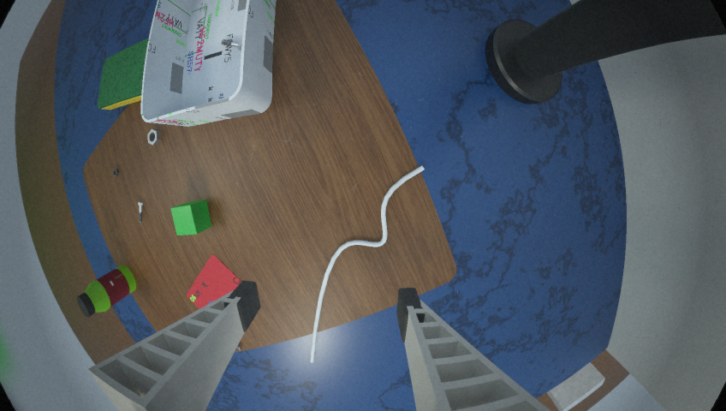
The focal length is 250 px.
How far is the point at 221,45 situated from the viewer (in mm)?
188

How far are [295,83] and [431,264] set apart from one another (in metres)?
0.212

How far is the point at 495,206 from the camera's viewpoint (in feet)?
0.737

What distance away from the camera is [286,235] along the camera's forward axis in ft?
0.752

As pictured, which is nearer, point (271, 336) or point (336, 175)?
point (336, 175)

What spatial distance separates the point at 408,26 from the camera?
0.625 feet

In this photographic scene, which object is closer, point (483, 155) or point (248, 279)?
point (483, 155)

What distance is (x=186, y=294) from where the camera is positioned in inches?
9.67

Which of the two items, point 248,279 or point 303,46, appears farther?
point 248,279

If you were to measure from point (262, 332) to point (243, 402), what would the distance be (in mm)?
194

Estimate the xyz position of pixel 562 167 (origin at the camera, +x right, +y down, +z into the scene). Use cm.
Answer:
(22.2, -4.2, 21.6)

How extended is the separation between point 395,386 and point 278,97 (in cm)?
36.6

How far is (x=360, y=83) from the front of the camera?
0.202 metres

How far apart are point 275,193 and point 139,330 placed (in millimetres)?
374

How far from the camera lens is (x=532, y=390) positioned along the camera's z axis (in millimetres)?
292

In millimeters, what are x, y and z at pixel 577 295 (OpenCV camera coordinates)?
(308, 130, 251)

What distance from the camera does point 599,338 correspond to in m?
0.276
